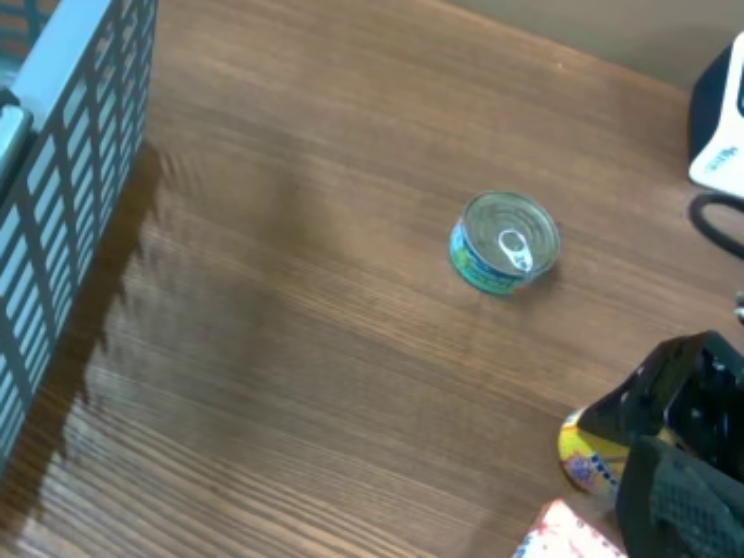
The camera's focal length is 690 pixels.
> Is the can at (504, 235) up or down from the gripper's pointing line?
down
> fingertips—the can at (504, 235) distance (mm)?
448
